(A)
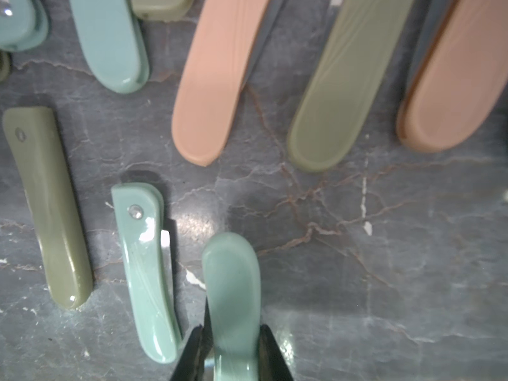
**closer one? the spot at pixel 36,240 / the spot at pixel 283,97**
spot at pixel 283,97

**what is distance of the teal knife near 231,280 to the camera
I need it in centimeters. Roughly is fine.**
8

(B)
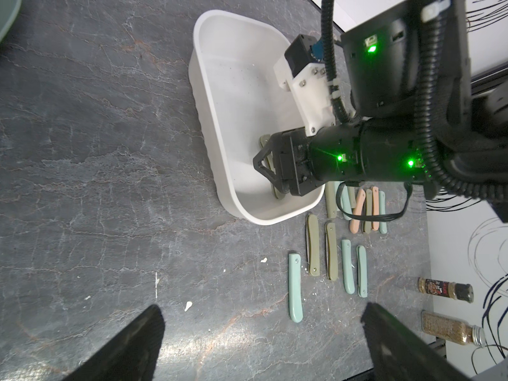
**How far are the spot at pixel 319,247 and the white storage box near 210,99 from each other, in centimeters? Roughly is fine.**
28

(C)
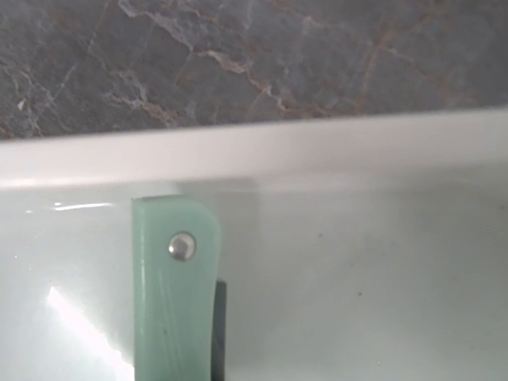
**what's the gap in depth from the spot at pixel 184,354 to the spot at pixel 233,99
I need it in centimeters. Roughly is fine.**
2

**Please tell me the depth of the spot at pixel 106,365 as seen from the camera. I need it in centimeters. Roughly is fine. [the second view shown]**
6

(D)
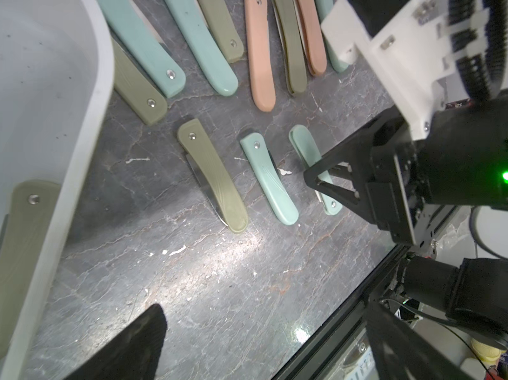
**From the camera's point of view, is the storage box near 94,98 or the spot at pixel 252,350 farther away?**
spot at pixel 252,350

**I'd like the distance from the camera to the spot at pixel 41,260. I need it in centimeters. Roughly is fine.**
9

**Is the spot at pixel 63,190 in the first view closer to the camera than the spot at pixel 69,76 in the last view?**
yes

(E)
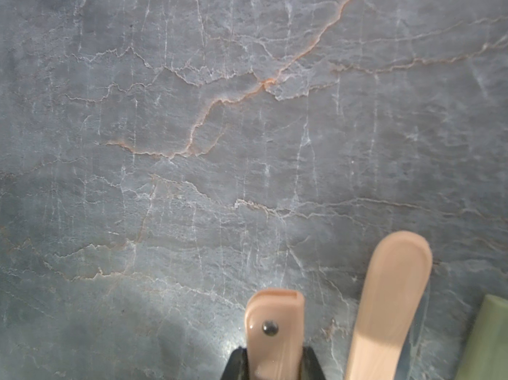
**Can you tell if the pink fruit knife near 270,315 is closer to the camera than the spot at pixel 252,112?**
yes

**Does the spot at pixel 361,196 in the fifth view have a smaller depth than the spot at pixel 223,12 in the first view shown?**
no

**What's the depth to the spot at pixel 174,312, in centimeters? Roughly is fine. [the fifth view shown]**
16

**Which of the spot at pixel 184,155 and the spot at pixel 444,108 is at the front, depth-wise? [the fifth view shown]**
spot at pixel 444,108

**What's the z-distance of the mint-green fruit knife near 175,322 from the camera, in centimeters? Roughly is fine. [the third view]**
8

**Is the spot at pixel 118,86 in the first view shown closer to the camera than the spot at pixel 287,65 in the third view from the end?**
yes

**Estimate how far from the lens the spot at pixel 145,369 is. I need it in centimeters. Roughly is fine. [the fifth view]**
17

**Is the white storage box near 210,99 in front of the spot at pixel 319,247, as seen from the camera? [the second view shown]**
yes

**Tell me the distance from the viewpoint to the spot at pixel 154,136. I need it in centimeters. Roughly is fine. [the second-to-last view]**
17

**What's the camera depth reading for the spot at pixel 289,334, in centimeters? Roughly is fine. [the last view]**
8

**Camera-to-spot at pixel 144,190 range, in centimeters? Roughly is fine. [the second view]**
25

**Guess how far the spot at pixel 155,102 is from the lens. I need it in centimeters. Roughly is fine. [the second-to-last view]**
16

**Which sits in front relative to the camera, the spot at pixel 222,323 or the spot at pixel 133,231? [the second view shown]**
spot at pixel 133,231

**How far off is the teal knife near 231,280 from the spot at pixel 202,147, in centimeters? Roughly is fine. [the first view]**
5

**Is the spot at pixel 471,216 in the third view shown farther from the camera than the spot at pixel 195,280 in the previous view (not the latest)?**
no

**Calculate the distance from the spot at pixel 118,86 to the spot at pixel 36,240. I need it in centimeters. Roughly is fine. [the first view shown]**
10

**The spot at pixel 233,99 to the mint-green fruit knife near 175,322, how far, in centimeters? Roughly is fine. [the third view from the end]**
6

